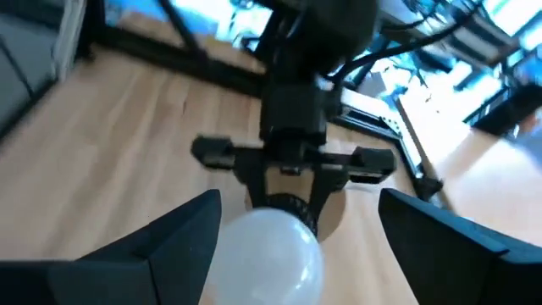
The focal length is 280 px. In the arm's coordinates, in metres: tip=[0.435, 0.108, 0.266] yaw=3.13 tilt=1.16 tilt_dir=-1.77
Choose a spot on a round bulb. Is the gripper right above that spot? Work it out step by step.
Round bulb: pixel (266, 271)
Where the gripper would land: (271, 236)
Offset right in the picture ≈ -0.001 m
Offset up in the picture ≈ -0.015 m
Picture right, in the arm's axes = (cos(yaw), sin(yaw)) = (cos(3.13), sin(3.13)) = (-1.000, 0.012)
Picture up, in the arm's axes = (-sin(yaw), cos(yaw)) = (-0.012, -1.000)
Move = offset right * picture right + offset up * picture up = -0.001 * (-1.000, 0.012) + (-0.015) * (-0.012, -1.000) = (0.001, 0.015) m
Goal = tip + move = (0.435, 0.108) + (0.001, 0.015) = (0.436, 0.123) m
Distance to move = sqrt(0.001^2 + 0.015^2) = 0.015 m
Lined up (within 0.02 m)? 0.015 < 0.02, so yes
